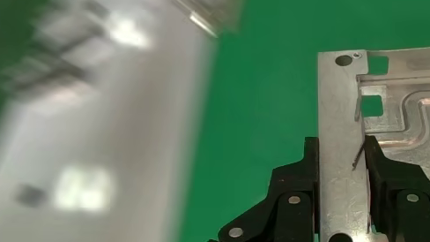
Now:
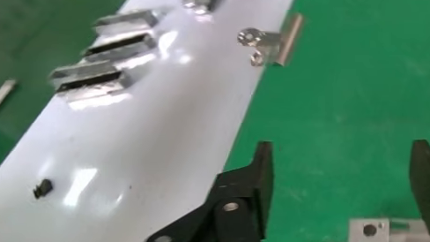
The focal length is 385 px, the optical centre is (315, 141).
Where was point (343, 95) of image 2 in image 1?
[293, 49]
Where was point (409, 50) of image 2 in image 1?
out of view
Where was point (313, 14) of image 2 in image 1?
out of view
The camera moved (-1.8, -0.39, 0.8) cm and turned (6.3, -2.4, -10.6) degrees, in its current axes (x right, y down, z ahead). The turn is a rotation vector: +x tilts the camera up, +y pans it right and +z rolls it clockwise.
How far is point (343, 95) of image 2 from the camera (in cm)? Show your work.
Match in image 1: (293, 49)
Lens distortion: small
Without the rotation = (293, 49) rotated by (-6.3, 2.4, 10.6) degrees = (322, 92)
Parallax in x = 322 - 343 = -21 px
Pixels from centre = 322 - 315 = 7 px
Depth = (focal length · move right - pixels from centre · move ahead) / parallax = (385 · (-1.8) - 7 · 0.8) / (-21) = (-693 - 5.6) / (-21) = -698.6 / (-21) = 33.3 cm
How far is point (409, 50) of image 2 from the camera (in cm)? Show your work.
Match in image 1: out of view, so can't triangulate
Depth by eye ≈ 34.8 cm
